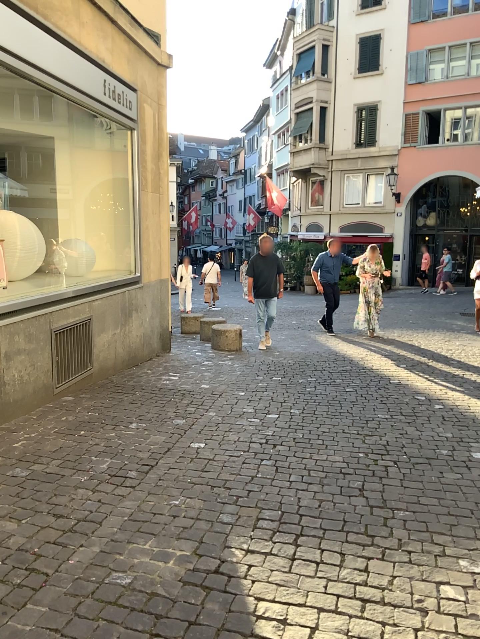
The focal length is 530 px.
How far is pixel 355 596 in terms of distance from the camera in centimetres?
209

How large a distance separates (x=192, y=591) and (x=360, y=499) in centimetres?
123

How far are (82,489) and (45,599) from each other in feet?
3.15

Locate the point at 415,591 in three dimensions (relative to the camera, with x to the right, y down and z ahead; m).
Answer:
(0.71, 1.12, 2.13)

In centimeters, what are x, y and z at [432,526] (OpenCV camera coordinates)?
(97, 108, 267)

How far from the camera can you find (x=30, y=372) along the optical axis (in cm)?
430

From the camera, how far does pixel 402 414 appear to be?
4652 millimetres

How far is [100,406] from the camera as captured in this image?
4.54m

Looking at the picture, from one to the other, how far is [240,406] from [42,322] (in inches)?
72.6

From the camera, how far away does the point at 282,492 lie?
3049 millimetres

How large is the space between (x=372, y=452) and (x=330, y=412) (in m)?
0.97

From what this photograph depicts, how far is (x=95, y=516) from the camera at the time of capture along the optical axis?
2674mm

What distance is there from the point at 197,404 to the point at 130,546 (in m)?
2.39

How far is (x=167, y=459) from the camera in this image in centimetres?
348

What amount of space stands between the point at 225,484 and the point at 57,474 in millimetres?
994

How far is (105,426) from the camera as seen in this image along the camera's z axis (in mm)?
4047

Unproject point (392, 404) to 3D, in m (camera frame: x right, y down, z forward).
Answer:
(1.43, 0.86, 4.95)

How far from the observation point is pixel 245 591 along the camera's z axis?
2117mm
